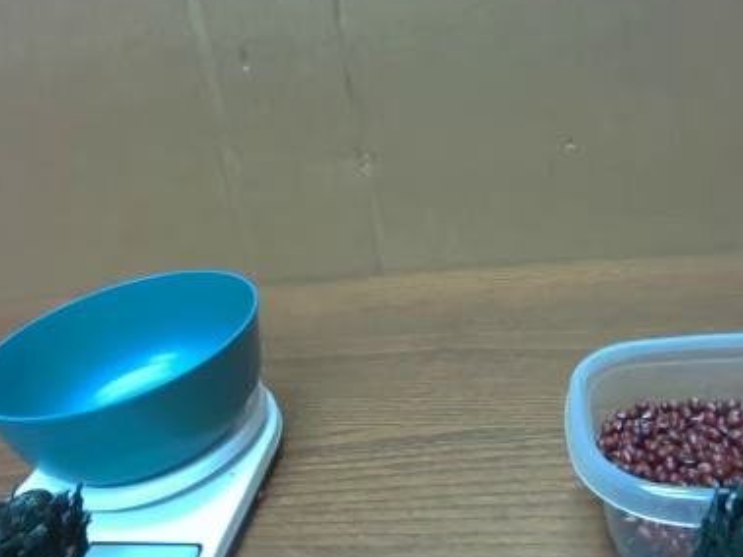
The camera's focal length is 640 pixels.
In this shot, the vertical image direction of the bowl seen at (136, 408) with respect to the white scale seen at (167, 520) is up.
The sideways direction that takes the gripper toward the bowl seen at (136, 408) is left.
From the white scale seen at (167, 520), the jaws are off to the right as seen in the photo.
